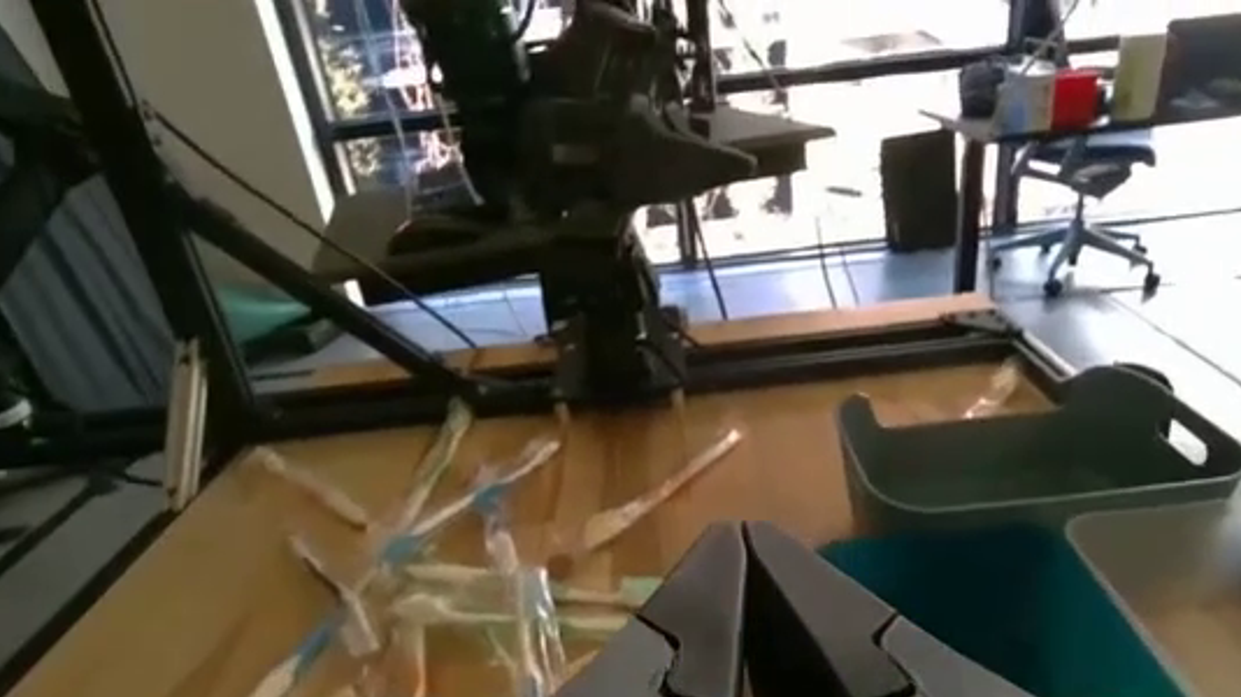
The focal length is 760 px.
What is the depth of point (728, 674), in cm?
6.3
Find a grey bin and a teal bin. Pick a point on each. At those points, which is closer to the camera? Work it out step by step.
Grey bin: at (1074, 461), depth ≈ 51.4 cm
Teal bin: at (998, 588), depth ≈ 39.9 cm
Comparison: 39.9 < 51.4
Closer: teal bin
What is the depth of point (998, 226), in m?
3.54
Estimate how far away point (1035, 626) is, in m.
0.39
